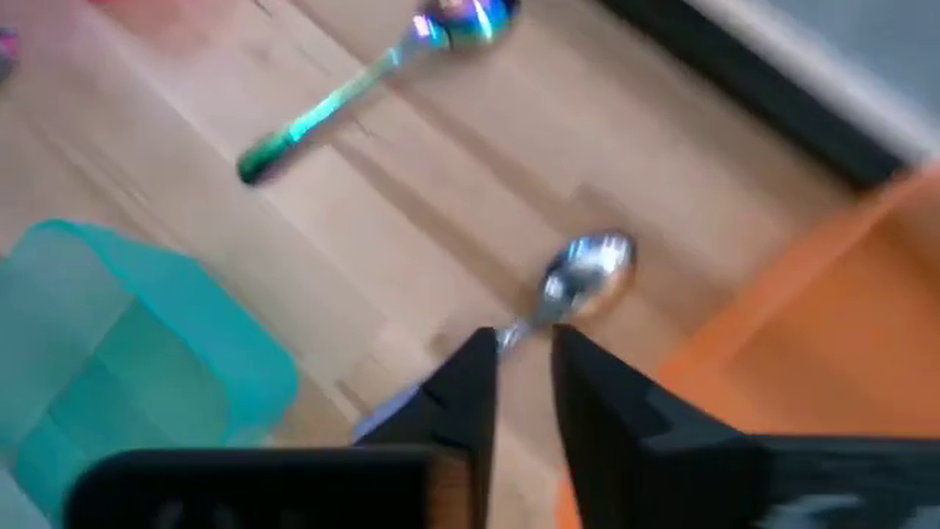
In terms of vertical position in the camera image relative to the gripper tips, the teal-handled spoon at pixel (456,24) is further up.
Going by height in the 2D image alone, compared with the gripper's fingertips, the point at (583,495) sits lower.
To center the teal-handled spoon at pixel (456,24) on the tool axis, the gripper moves 2 centimetres to the left and 8 centimetres up.
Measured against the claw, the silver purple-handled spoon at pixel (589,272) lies right.
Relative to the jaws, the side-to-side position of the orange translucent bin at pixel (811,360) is 14 centimetres to the right.
